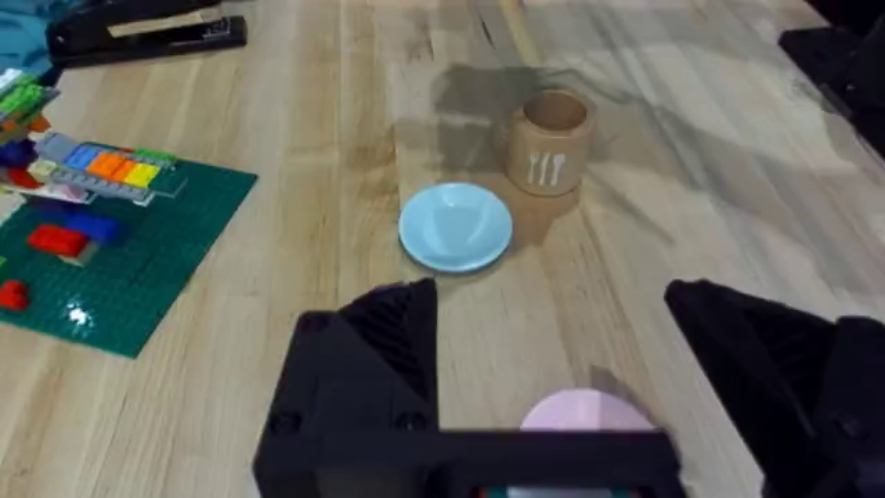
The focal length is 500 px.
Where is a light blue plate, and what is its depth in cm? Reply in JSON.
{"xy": [457, 226], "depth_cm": 36.0}
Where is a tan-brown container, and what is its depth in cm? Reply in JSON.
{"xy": [549, 141], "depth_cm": 33.9}
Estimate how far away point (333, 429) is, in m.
0.10
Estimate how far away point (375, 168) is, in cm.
40.3
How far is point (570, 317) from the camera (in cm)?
31.9
